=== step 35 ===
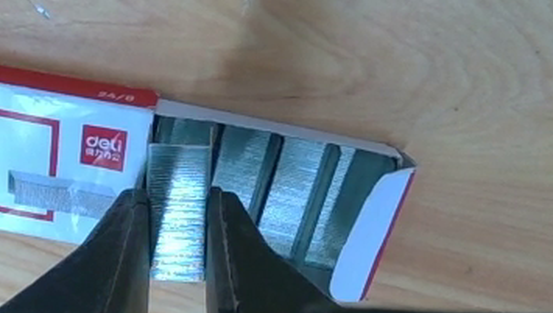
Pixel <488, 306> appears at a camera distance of 18.0 centimetres.
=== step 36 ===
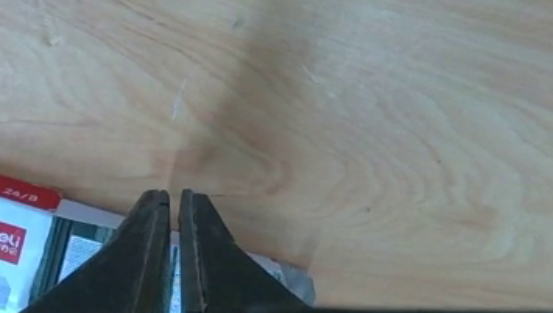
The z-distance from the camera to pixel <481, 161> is 16.3 centimetres.
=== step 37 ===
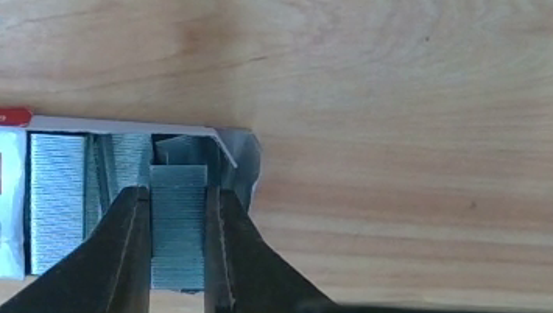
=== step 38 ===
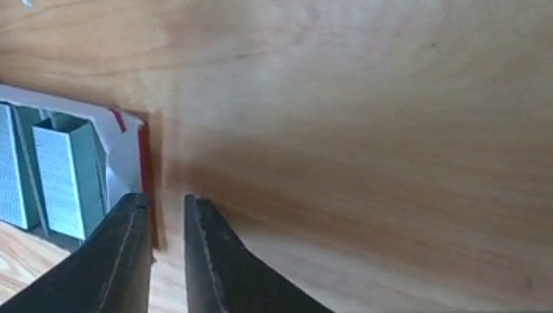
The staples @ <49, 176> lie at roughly 15.8 centimetres from the camera.
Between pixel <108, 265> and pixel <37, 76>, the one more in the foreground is pixel <108, 265>.
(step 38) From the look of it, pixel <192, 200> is 13.9 centimetres from the camera.
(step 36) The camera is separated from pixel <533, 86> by 15.6 centimetres.
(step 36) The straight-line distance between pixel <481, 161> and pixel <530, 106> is 1.6 centimetres.
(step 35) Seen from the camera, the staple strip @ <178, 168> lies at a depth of 14.9 centimetres.
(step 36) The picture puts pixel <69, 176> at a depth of 15.7 centimetres.
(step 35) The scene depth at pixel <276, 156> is 15.5 centimetres.
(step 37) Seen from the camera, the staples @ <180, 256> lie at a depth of 14.9 centimetres.
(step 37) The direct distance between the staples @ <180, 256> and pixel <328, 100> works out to 4.8 centimetres.
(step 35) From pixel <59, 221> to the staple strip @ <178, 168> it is 3.2 centimetres.
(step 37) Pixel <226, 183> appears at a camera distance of 15.3 centimetres.
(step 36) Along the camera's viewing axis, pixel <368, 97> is 15.5 centimetres out.
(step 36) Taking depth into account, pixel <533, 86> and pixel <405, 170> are 3.3 centimetres apart.
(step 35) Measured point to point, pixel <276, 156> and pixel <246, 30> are 3.0 centimetres apart.
